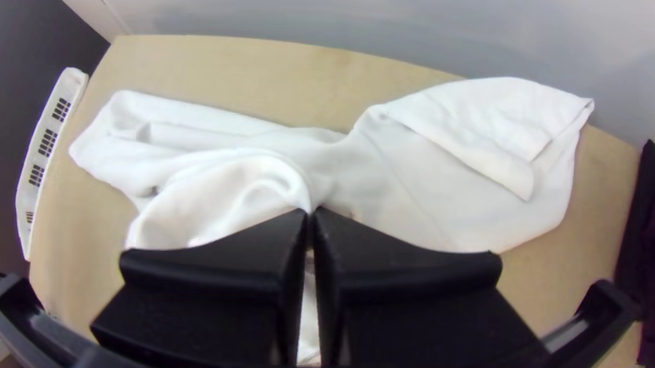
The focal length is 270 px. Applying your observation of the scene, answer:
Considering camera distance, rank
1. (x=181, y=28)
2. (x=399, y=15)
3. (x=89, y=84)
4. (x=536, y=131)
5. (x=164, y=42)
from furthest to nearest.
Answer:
(x=181, y=28), (x=89, y=84), (x=164, y=42), (x=399, y=15), (x=536, y=131)

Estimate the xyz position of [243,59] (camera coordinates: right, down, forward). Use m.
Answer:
(-0.102, -0.148, 0.288)

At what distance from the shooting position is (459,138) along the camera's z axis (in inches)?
7.30

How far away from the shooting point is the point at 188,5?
44.3cm

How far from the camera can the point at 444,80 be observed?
0.735ft

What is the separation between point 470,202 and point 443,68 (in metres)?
0.285

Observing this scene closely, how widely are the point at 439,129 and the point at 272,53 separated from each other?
20.4 cm

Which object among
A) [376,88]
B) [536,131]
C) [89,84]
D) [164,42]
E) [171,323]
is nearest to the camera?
[171,323]

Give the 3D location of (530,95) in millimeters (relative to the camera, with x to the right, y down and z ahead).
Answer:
(184, -70, 181)

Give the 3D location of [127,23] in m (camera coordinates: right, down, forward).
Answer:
(-0.716, -0.545, 0.632)

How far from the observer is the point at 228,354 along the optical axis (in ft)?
0.100

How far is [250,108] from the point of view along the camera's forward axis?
0.875 ft

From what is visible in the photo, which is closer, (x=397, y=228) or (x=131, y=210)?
(x=397, y=228)

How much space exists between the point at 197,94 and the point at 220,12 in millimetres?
291

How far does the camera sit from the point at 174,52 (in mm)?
333

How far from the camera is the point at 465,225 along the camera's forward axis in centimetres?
17.2

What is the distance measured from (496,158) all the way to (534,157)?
0.126 ft

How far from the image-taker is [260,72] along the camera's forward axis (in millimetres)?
276

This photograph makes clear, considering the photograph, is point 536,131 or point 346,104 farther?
point 346,104

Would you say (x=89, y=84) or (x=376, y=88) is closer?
(x=376, y=88)

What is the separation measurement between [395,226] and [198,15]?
0.605 metres

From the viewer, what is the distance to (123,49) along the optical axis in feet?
1.304

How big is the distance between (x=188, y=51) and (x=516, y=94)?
0.416 meters
